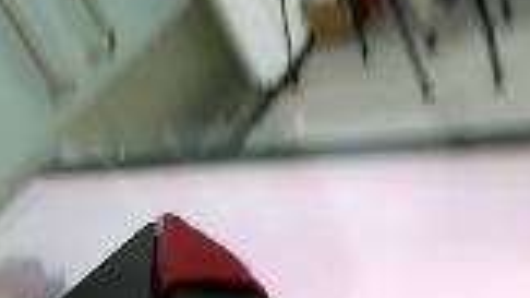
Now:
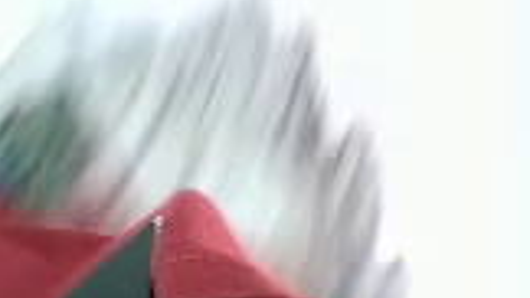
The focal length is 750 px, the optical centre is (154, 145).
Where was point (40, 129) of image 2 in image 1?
out of view
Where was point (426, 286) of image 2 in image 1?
out of view
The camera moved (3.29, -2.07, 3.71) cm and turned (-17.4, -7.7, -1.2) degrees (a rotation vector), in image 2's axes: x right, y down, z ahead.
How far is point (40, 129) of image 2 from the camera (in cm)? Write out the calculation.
In image 1: out of view, so can't triangulate
Estimated depth ≈ 111.8 cm
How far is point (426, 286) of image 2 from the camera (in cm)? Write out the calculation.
In image 1: out of view, so can't triangulate
Estimated depth ≈ 68.2 cm
